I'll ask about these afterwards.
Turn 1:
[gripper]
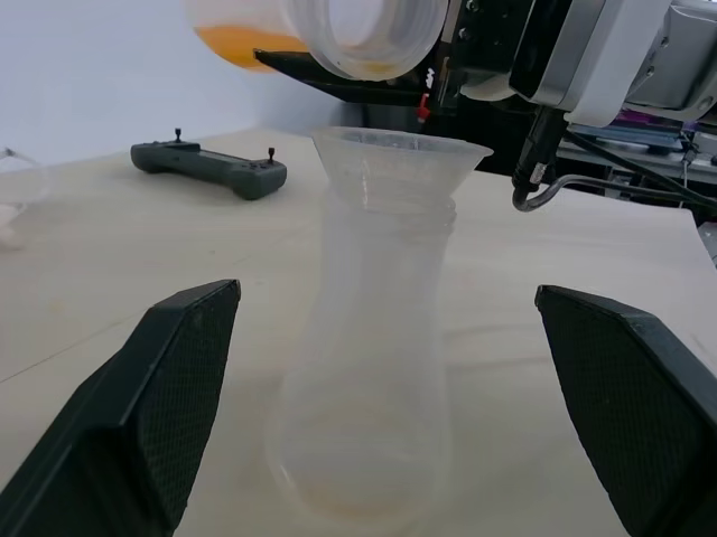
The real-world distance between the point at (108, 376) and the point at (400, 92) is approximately 0.158 m.
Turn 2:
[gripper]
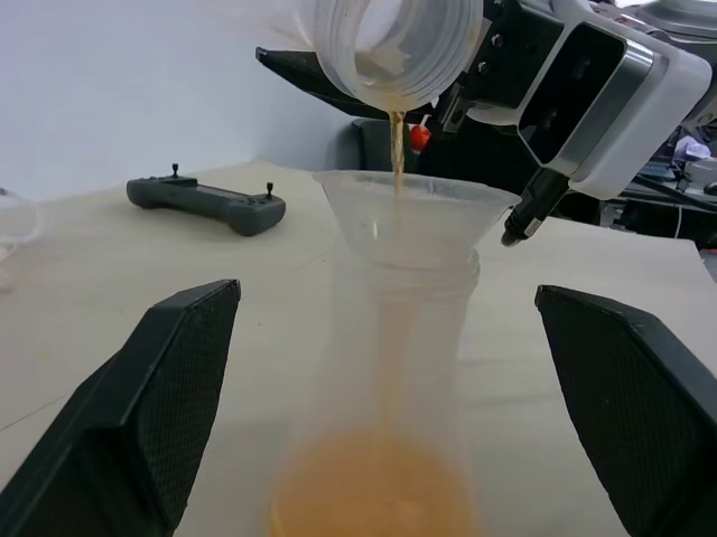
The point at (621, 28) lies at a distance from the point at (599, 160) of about 0.040 m.
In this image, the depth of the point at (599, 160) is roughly 0.142 m.
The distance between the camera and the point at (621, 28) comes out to 0.135 m.
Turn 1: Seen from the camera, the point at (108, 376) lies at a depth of 0.062 m.
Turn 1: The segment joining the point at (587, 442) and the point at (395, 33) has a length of 0.136 m.
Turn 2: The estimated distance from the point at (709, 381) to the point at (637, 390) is 0.009 m.
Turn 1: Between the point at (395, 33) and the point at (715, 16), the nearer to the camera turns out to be the point at (395, 33).
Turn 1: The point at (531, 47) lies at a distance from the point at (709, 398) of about 0.125 m.
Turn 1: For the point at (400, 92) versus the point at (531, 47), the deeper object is the point at (400, 92).
